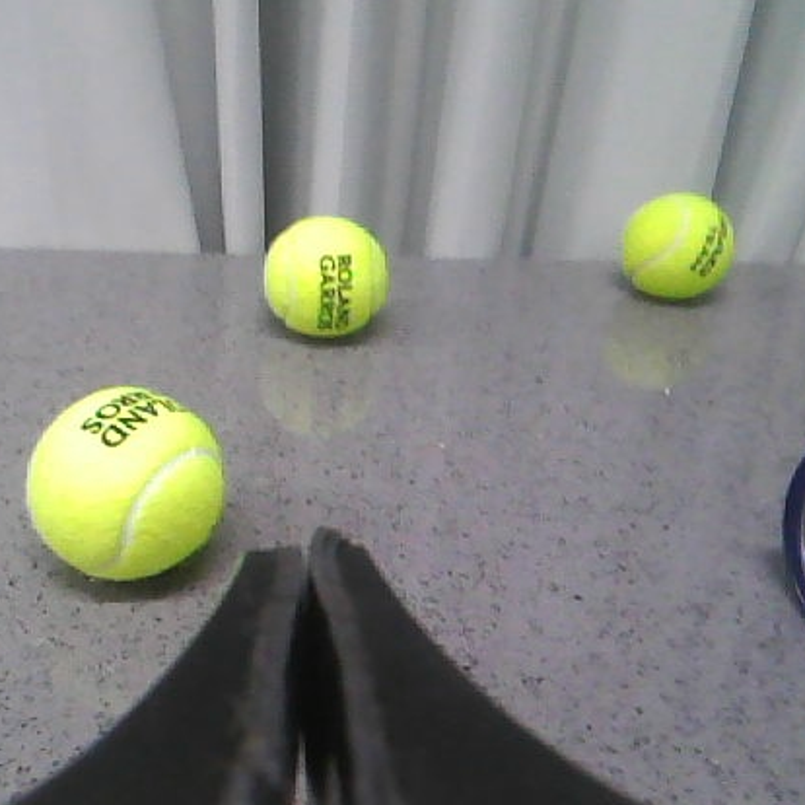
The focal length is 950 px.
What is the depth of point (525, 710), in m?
0.301
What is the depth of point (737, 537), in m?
0.383
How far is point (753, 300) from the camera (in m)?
0.602
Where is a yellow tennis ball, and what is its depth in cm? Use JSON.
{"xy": [127, 469], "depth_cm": 31.5}
